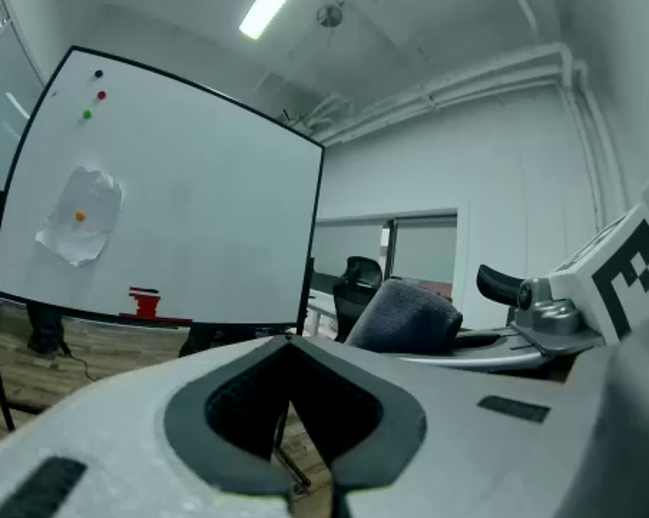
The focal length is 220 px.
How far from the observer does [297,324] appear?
3.247 ft

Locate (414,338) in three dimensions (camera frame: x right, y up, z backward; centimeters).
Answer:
(5.5, -4.8, -12.7)

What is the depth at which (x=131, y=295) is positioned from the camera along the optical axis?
1.709 feet

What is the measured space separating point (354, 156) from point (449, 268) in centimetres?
183.4

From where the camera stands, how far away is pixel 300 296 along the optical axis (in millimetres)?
989

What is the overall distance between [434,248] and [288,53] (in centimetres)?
293.4

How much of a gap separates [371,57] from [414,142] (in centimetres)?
124.4

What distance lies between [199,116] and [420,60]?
2650 mm

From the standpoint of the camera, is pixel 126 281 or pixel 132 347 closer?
pixel 126 281

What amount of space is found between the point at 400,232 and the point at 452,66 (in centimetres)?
191.5

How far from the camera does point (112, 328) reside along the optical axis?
64.46 inches

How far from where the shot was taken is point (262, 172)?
0.807 metres

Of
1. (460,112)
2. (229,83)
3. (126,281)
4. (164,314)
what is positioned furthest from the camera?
(229,83)

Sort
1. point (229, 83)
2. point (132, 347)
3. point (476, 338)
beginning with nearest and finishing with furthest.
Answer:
point (476, 338)
point (132, 347)
point (229, 83)

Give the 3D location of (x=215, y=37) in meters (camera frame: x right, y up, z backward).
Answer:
(-1.280, 2.848, -1.699)

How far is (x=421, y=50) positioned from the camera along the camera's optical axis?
5.515 ft

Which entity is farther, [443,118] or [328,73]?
[328,73]

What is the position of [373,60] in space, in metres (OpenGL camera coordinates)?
(0.720, 2.432, -2.075)

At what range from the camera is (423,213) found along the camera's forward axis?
210.5cm

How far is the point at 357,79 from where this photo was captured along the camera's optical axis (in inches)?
95.50

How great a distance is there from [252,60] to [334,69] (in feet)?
3.766

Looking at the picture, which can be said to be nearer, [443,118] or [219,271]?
[219,271]

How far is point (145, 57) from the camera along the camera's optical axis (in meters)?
1.361
